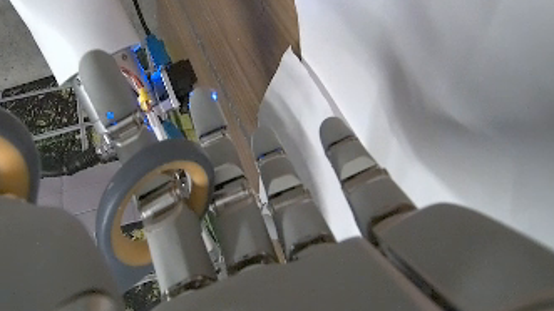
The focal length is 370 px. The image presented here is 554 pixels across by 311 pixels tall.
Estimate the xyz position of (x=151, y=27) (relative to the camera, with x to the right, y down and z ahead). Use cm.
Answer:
(-35.7, -33.1, 100.9)

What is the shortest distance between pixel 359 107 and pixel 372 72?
28 mm

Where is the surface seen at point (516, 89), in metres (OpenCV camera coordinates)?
(0.098, -0.025, 0.184)

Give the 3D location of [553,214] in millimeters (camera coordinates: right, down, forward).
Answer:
(111, 23, 181)

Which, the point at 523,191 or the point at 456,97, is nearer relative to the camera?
the point at 523,191

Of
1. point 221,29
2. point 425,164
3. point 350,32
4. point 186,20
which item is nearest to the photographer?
point 425,164

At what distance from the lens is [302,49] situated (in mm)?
330

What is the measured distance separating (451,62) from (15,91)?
3.304ft

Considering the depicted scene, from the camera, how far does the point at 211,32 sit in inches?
22.69

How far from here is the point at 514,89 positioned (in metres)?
0.184

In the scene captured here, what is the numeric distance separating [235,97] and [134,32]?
272 mm

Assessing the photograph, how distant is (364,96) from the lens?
276mm

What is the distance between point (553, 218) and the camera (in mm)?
181

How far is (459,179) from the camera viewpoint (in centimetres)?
22.0

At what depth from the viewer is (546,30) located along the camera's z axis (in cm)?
16.8

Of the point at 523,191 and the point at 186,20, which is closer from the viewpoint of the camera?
the point at 523,191

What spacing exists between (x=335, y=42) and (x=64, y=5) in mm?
194

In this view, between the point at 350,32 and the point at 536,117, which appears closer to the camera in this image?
the point at 536,117

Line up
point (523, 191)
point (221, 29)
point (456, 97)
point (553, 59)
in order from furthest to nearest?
point (221, 29) > point (456, 97) > point (523, 191) > point (553, 59)

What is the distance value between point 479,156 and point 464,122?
0.017 meters

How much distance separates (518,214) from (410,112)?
0.073 m

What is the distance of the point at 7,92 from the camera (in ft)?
2.805

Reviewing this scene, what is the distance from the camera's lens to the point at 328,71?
0.304 m
